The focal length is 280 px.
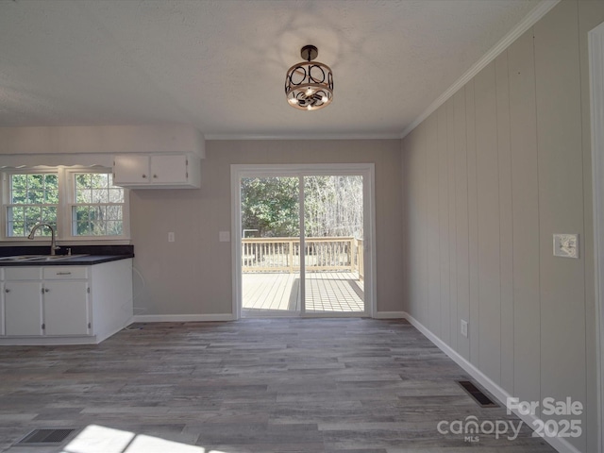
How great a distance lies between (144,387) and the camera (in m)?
2.16

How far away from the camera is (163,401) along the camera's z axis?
198 cm

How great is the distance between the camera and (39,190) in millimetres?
3662

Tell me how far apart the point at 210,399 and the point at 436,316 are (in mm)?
2215

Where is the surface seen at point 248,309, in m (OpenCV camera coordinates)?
(-0.76, 1.18, 4.01)

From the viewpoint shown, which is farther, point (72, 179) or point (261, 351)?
point (72, 179)

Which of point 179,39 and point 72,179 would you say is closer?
point 179,39

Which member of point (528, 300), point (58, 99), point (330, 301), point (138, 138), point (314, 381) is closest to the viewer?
point (528, 300)

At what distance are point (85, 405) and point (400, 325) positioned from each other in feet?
10.2

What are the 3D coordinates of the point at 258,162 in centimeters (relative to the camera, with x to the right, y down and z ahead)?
(-58, -84, 372)

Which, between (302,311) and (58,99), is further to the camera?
(302,311)

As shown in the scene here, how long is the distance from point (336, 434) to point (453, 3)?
2534 mm

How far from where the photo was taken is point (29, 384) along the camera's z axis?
223cm

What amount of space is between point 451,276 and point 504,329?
2.26 feet

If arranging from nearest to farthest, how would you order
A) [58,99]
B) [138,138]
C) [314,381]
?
[314,381]
[58,99]
[138,138]

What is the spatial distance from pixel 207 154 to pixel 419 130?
8.70ft

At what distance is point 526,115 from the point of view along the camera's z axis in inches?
66.4

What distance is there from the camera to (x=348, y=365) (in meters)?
2.46

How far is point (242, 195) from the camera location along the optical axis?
3852 mm

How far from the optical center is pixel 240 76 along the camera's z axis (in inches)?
89.2

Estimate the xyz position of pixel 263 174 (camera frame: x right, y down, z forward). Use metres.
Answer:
(-0.52, -0.71, 3.79)

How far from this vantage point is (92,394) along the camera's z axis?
209cm

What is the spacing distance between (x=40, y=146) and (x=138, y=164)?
1.17 meters
